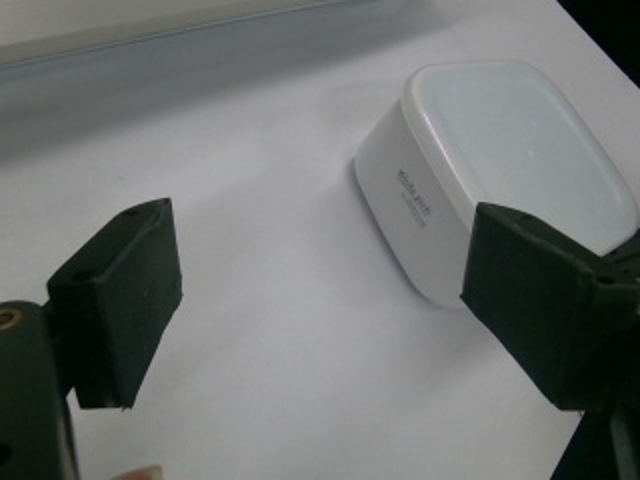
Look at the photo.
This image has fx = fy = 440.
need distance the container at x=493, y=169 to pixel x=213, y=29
My estimate is 17.1cm.

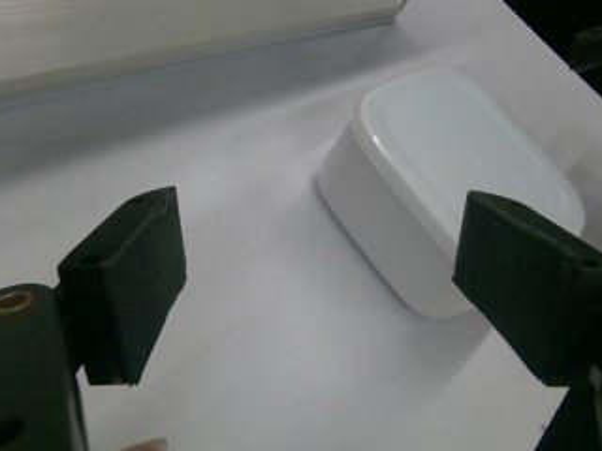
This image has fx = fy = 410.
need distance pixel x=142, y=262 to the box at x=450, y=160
My estimate is 16.6cm.

